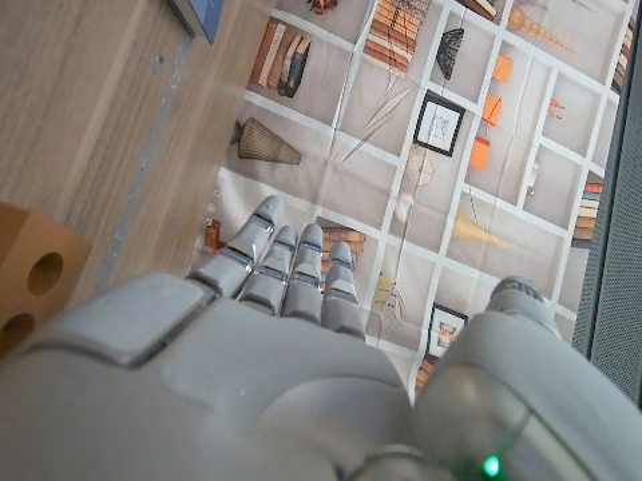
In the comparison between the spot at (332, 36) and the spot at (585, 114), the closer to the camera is the spot at (332, 36).
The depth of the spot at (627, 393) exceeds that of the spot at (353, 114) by 46.6 centimeters.
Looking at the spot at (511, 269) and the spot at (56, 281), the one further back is the spot at (511, 269).
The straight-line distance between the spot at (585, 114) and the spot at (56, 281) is 100.2 centimeters.
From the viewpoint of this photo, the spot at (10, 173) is 15.9 centimeters away.
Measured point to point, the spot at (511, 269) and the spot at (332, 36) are 60.5 centimeters apart.
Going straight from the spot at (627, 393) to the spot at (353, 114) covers 141.2 centimeters.
